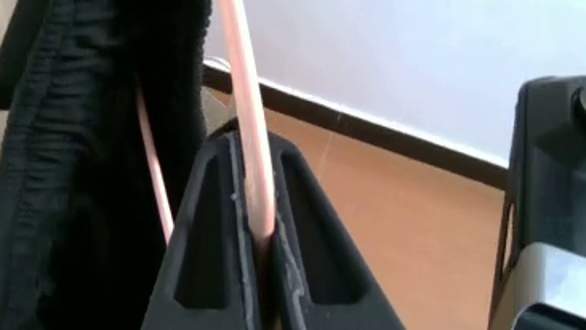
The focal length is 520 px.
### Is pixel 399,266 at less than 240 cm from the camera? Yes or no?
Yes

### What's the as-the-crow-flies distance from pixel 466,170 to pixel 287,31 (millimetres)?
684

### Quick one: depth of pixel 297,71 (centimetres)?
162.5

